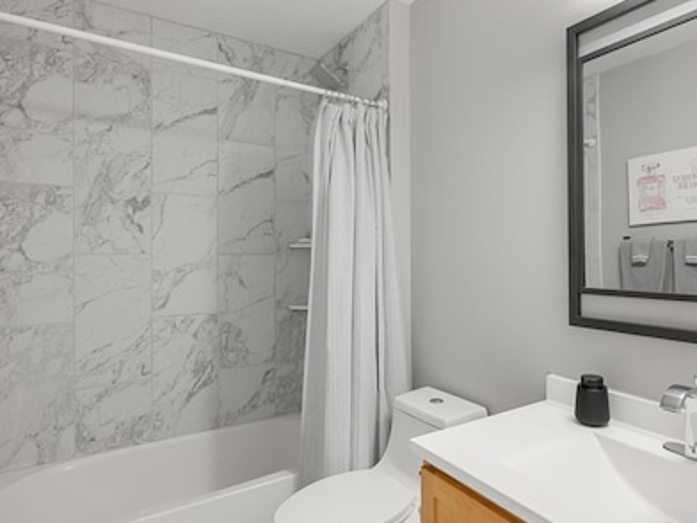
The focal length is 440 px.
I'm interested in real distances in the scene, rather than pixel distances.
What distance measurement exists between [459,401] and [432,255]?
1.96 ft

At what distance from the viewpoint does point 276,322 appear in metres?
2.61

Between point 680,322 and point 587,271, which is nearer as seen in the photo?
point 680,322

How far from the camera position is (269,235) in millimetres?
2592

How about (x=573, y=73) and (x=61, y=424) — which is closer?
(x=573, y=73)

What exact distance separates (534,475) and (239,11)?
2.28 meters

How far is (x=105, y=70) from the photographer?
2255mm

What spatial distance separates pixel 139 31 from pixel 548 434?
2.49m

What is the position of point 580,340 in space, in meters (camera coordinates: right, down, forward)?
(0.69, 0.23, 1.22)

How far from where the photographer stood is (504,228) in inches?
58.4

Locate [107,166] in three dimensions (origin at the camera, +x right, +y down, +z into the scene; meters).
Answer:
(-1.09, -0.44, 2.26)

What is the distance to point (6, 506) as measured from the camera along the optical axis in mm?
1964

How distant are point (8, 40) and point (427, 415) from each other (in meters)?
2.33

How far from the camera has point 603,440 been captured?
1008 mm

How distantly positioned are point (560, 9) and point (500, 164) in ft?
1.63

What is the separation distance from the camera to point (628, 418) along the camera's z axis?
1.06 metres

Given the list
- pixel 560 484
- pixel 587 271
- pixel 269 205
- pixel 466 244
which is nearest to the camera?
pixel 560 484

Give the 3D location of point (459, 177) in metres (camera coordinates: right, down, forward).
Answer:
(0.45, -0.33, 1.68)

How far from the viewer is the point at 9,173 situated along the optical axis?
211cm

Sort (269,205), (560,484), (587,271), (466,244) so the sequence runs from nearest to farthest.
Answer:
(560,484)
(587,271)
(466,244)
(269,205)

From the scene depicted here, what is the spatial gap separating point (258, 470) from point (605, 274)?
209 centimetres

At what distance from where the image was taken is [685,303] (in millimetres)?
976
